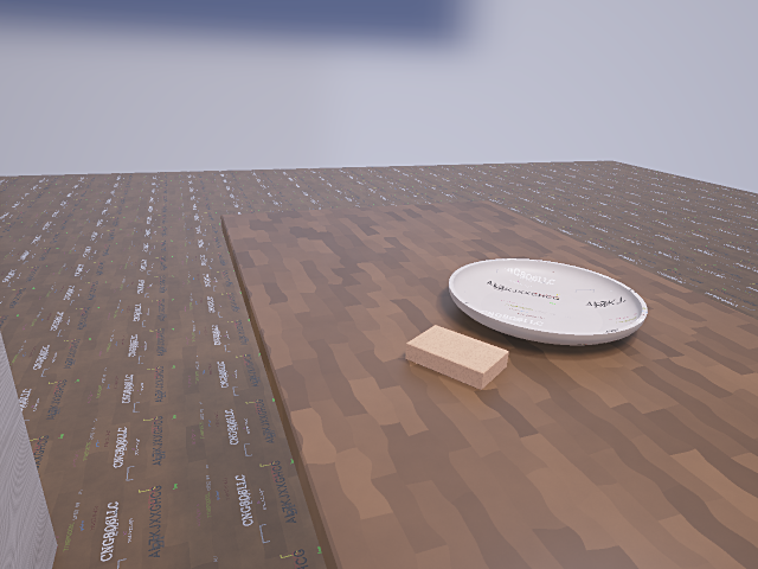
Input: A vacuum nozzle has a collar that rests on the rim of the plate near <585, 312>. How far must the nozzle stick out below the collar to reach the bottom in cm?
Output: 2.4
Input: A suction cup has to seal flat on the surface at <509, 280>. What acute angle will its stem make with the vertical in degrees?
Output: 21
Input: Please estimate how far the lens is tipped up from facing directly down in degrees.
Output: 68
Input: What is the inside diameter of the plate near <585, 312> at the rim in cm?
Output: 19.2
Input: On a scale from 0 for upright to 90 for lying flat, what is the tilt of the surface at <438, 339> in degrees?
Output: 90
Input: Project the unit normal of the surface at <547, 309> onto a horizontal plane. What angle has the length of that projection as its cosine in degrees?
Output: 90
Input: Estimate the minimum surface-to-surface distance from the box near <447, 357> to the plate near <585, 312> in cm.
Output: 3.0
